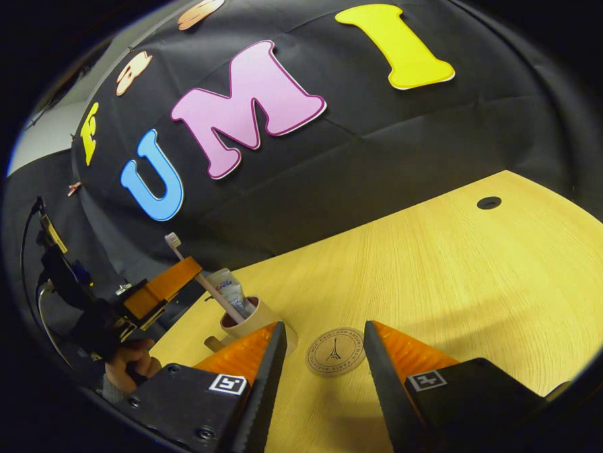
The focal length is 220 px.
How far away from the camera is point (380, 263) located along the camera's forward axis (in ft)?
1.149

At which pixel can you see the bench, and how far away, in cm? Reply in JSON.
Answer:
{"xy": [460, 272], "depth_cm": 21.7}

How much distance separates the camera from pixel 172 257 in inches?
31.57

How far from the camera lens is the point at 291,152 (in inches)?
18.74

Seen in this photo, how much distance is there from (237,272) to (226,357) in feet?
2.302

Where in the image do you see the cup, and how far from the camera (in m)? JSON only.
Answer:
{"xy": [248, 322], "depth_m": 0.237}

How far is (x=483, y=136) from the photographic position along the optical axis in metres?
0.325

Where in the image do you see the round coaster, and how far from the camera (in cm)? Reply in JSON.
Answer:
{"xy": [335, 351], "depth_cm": 22.4}

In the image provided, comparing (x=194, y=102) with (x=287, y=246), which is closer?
(x=194, y=102)

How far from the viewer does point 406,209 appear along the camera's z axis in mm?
472

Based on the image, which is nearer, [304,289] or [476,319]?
[476,319]

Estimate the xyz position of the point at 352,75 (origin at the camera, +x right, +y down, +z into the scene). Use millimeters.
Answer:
(97, -359, 341)

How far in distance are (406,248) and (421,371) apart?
30.3 centimetres

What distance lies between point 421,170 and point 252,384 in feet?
1.690

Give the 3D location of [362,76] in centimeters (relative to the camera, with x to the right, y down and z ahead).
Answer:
(11.8, -35.7, 33.7)

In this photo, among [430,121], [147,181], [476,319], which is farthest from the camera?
[147,181]

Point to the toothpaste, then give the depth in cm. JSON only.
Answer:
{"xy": [228, 290], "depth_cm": 26.0}

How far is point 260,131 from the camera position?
458mm

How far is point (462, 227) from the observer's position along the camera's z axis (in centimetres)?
28.9

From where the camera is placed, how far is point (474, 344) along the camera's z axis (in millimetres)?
122

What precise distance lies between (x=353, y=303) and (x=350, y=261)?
0.131 meters
